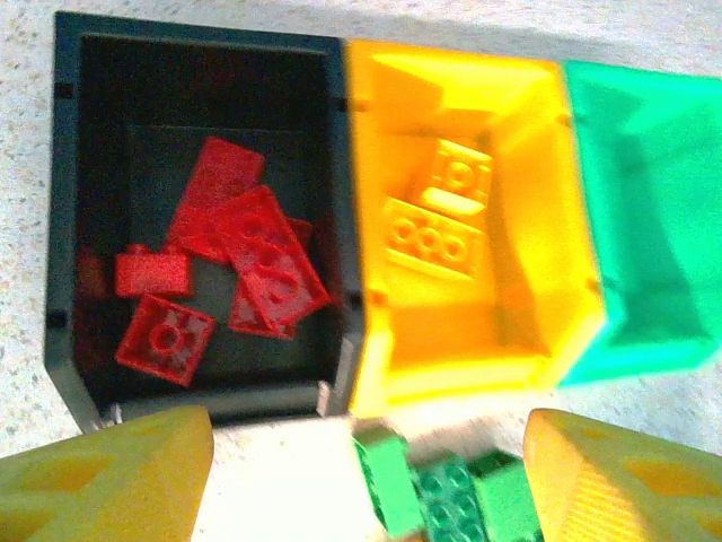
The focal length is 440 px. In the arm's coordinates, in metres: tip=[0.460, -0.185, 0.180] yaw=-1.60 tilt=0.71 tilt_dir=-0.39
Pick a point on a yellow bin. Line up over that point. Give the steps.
Yellow bin: at (450, 373)
Going straight down, the gripper lands at: (293, 388)
Error right in the image ≈ 0.081 m
Error up in the image ≈ 0.006 m
Image right, in the arm's axes = (cos(yaw), sin(yaw)) = (cos(-1.60), sin(-1.60)) = (-0.029, -1.000)
Image up, in the arm's axes = (-sin(yaw), cos(yaw)) = (1.000, -0.029)
Move = error right * image right + error up * image up = 0.081 * (-0.029, -1.000) + 0.006 * (1.000, -0.029) = (0.004, -0.081) m
Goal = tip + move = (0.460, -0.185) + (0.004, -0.081) = (0.464, -0.266) m
Distance to move = sqrt(0.004^2 + (-0.081)^2) = 0.081 m
Lined up before moving (within 0.02 m)? 0.081 >= 0.02, so no
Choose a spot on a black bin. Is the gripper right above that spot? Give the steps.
Black bin: at (204, 67)
Going straight down, the gripper lands at: (293, 388)
Error right in the image ≈ -0.048 m
Error up in the image ≈ 0.147 m
Image right, in the arm's axes = (cos(yaw), sin(yaw)) = (cos(-1.60), sin(-1.60)) = (-0.029, -1.000)
Image up, in the arm's axes = (-sin(yaw), cos(yaw)) = (1.000, -0.029)
Move = error right * image right + error up * image up = -0.048 * (-0.029, -1.000) + 0.147 * (1.000, -0.029) = (0.148, 0.044) m
Goal = tip + move = (0.460, -0.185) + (0.148, 0.044) = (0.608, -0.141) m
Distance to move = sqrt(0.148^2 + 0.044^2) = 0.154 m
Lined up (within 0.02 m)? 0.154 >= 0.02, so no
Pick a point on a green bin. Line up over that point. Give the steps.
Green bin: at (654, 226)
Going straight down, the gripper lands at: (293, 388)
Error right in the image ≈ 0.251 m
Error up in the image ≈ 0.104 m
Image right, in the arm's axes = (cos(yaw), sin(yaw)) = (cos(-1.60), sin(-1.60)) = (-0.029, -1.000)
Image up, in the arm's axes = (-sin(yaw), cos(yaw)) = (1.000, -0.029)
Move = error right * image right + error up * image up = 0.251 * (-0.029, -1.000) + 0.104 * (1.000, -0.029) = (0.097, -0.254) m
Goal = tip + move = (0.460, -0.185) + (0.097, -0.254) = (0.557, -0.439) m
Distance to move = sqrt(0.097^2 + (-0.254)^2) = 0.272 m
Lined up before moving (within 0.02 m)? 0.272 >= 0.02, so no
